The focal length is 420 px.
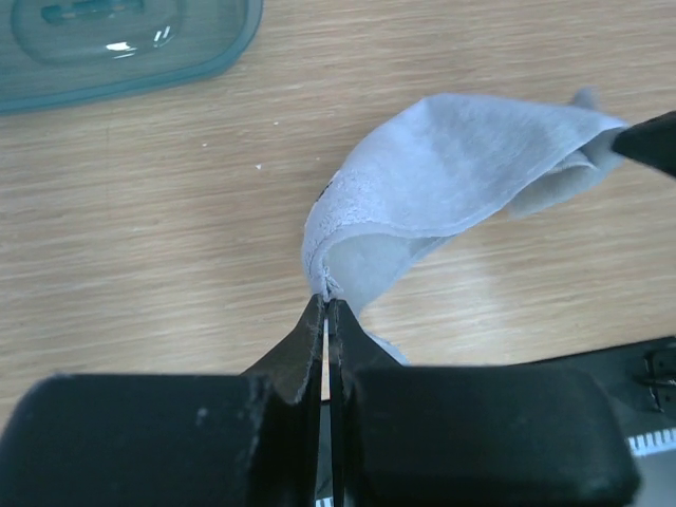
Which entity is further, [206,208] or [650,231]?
[650,231]

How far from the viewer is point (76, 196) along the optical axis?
1.452 ft

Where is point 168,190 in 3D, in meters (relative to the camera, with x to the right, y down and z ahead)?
(-0.186, -0.071, 0.450)

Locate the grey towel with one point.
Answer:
(454,158)

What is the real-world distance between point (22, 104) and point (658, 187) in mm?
720

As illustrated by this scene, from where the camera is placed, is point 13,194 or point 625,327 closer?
point 13,194

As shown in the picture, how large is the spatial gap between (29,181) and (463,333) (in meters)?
0.504

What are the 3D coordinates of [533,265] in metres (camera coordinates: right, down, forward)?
(0.227, 0.011, 0.481)

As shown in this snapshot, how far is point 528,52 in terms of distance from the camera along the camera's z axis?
486mm

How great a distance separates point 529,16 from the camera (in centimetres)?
48.7

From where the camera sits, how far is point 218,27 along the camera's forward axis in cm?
45.9

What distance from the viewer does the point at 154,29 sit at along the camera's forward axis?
1.483ft

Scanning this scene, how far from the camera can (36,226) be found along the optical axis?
43.8 centimetres

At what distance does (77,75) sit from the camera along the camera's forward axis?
442 millimetres

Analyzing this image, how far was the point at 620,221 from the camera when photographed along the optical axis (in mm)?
490

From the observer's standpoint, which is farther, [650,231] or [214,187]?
[650,231]

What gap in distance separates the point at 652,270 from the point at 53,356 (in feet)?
2.257

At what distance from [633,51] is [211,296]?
57.6 cm
